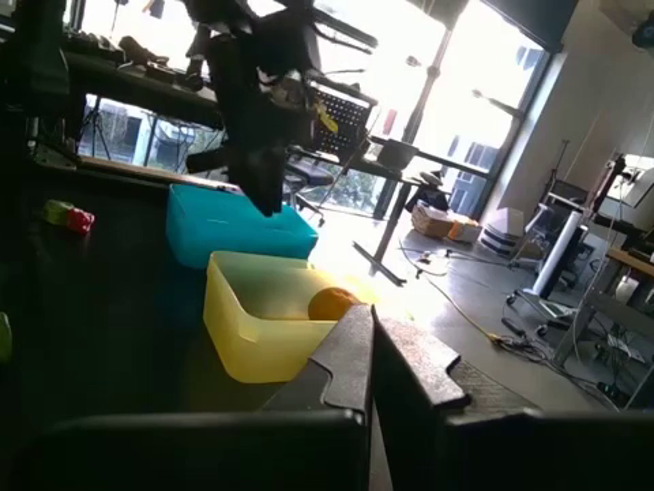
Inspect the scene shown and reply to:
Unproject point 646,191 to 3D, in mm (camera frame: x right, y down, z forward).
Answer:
(1967, -332, 2660)

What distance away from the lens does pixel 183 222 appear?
1.722 feet

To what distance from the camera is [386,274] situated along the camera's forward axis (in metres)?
3.322

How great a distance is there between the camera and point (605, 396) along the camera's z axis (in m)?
2.582

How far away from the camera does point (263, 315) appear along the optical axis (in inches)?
18.86

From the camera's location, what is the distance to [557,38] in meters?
4.228

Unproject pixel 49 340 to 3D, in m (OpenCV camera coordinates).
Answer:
(-0.214, 0.073, 0.342)

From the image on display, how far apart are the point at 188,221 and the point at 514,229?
510.3cm

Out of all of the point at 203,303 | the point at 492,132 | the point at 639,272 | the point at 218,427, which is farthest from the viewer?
the point at 492,132

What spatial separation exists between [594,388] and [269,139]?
291.6 centimetres

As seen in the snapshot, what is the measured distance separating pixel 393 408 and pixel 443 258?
4.346 metres

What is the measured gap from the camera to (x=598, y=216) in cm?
298.1

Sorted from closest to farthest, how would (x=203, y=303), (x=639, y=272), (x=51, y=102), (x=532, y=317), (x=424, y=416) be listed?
(x=424, y=416) < (x=203, y=303) < (x=51, y=102) < (x=639, y=272) < (x=532, y=317)

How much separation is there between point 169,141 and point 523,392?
2.597m

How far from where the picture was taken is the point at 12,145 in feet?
1.962

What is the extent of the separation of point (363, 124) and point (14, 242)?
216.4cm

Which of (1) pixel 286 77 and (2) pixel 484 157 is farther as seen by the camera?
(2) pixel 484 157

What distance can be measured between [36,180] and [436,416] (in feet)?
2.397

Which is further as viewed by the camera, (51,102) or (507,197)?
(507,197)

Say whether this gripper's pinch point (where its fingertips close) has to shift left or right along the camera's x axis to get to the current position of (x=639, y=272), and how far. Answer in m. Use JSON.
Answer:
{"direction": "right", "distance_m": 1.902}

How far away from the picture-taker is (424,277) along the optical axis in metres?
3.586

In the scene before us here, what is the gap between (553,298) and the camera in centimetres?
378.5

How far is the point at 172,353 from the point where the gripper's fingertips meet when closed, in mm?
313

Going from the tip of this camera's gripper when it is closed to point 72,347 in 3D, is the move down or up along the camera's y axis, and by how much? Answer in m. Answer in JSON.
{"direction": "down", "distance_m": 0.060}

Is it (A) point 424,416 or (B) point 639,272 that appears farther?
(B) point 639,272

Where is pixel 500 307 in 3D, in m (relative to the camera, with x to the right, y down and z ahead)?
(1.395, 0.498, 3.514)

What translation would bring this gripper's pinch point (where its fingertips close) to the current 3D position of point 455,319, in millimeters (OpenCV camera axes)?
(856, 481, 2852)
